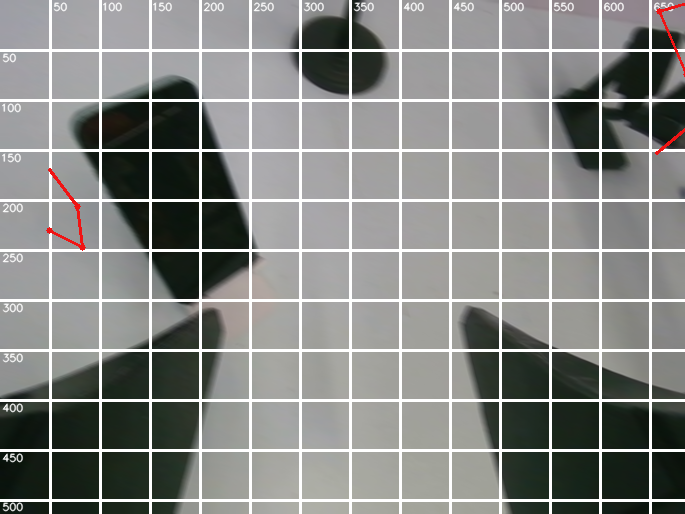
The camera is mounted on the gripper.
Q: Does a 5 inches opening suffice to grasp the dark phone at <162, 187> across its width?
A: yes
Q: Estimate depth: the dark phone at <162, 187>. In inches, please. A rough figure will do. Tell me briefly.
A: Estimated at 10 inches.
